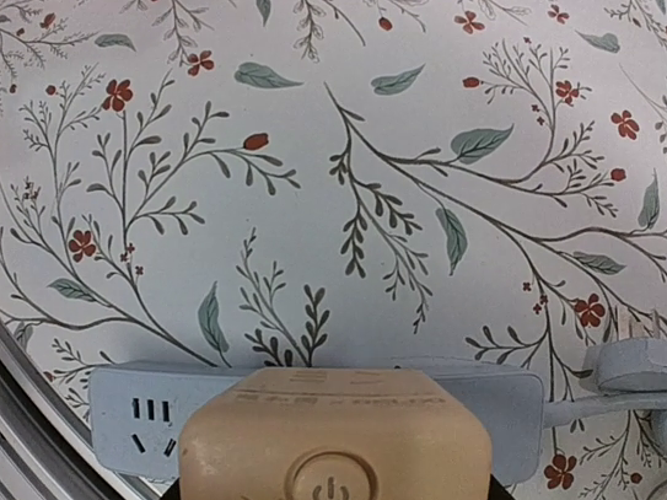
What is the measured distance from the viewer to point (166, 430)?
5.32 inches

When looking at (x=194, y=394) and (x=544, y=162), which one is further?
(x=544, y=162)

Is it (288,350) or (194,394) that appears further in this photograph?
(288,350)

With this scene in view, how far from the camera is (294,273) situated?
16.8cm

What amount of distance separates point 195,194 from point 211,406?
12.4cm

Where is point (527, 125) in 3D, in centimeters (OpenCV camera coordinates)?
(8.8, -5.7, 17.1)

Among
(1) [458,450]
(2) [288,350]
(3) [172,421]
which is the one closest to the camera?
(1) [458,450]

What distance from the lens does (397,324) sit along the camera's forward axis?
0.535 feet

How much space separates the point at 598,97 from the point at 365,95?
0.118 m

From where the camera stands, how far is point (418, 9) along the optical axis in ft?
0.594

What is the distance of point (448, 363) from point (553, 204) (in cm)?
8.2

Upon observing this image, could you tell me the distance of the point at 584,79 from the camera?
0.567ft

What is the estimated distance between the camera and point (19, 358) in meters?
0.170

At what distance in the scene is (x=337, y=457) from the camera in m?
0.062

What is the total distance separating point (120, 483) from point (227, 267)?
12.2 centimetres

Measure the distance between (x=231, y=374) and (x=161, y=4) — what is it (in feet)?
0.638

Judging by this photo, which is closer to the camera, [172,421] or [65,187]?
[172,421]

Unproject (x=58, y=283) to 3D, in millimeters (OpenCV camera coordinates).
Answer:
(-133, 15, 173)

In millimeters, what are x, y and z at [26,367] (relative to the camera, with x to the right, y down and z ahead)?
(-158, 59, 170)

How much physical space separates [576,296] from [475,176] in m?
0.069

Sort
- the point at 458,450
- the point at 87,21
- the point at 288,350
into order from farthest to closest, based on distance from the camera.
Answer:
the point at 87,21, the point at 288,350, the point at 458,450

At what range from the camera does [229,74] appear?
181 millimetres

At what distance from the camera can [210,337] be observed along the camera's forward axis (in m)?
0.166
